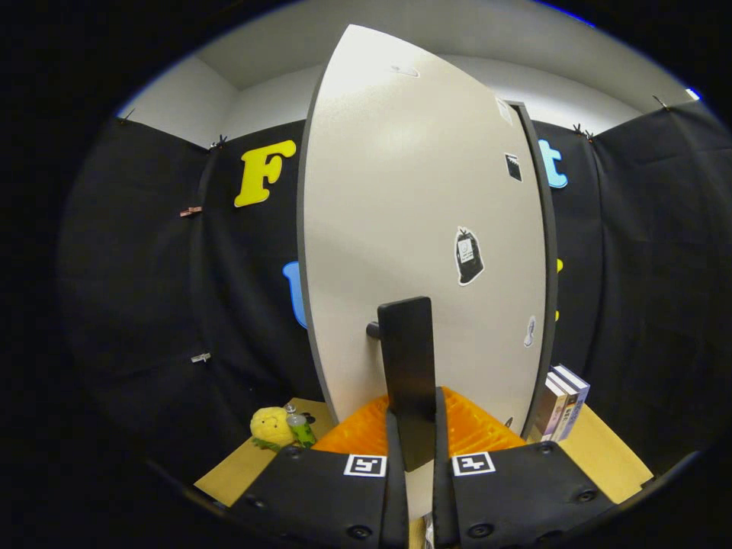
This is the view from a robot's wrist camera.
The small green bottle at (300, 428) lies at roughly 0.55 m from the camera.
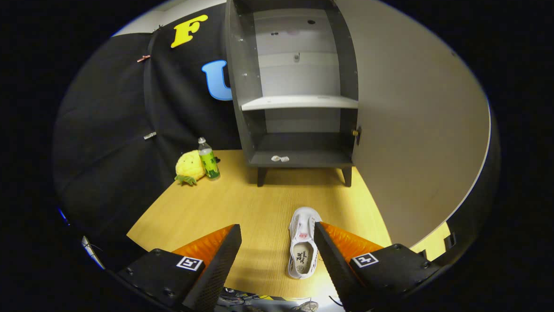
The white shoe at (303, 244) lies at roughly 0.29 m from the camera.
